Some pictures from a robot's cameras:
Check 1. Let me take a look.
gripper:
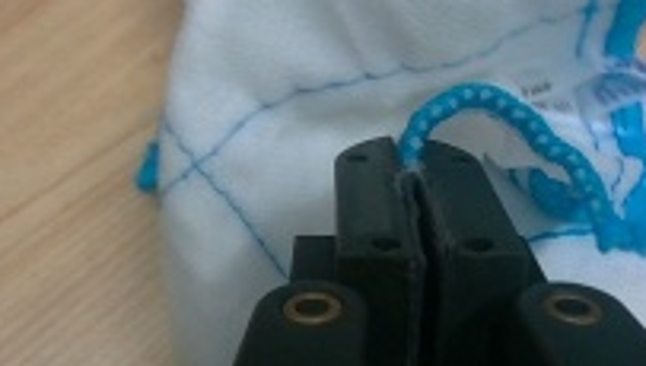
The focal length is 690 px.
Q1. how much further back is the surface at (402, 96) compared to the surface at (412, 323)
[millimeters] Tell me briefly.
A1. Around 35 millimeters, I think.

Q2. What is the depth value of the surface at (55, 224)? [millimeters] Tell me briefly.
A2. Estimated at 161 millimeters.

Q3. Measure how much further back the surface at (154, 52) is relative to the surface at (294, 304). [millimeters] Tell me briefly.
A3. The gap is 108 millimeters.

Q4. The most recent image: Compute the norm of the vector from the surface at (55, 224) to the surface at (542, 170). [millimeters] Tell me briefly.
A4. 109 millimeters or so.

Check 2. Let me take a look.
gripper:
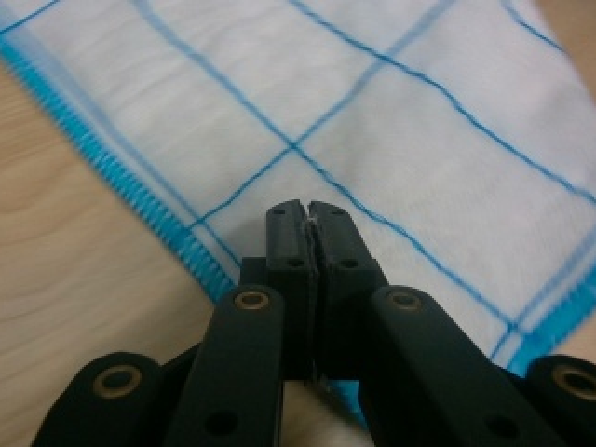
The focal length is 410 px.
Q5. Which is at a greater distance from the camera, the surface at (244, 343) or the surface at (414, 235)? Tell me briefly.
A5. The surface at (414, 235) is further away.

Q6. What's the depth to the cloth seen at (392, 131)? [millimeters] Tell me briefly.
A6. Roughly 137 millimeters from the viewpoint.

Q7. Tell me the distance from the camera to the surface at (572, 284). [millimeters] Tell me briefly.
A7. Looks like 125 millimeters.

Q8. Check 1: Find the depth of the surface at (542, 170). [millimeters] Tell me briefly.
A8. Depth: 125 millimeters.

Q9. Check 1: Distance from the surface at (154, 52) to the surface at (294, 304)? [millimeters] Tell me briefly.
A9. 124 millimeters

